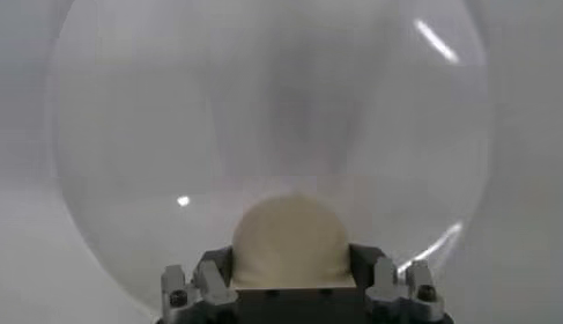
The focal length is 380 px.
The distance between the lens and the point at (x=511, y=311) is 9 in.
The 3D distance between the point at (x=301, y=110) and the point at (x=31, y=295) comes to 7 in.
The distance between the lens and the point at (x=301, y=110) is 8 in.
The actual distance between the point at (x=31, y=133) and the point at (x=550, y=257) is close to 12 in.
